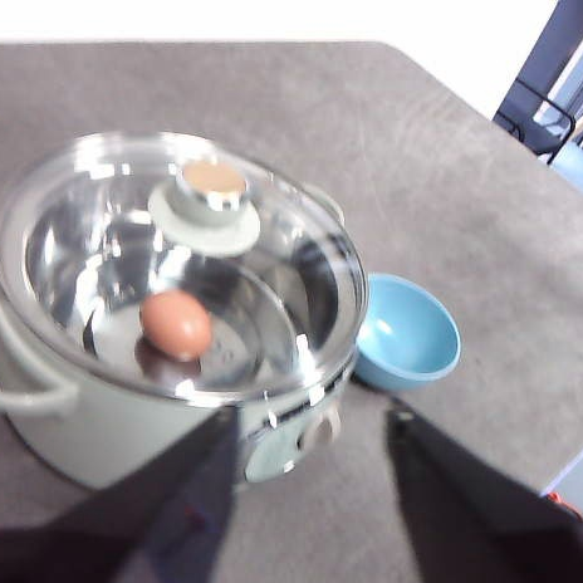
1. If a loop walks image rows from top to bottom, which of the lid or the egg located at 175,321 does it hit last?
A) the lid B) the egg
B)
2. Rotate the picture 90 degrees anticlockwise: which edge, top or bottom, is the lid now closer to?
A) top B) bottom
B)
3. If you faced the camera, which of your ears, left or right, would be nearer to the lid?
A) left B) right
B)
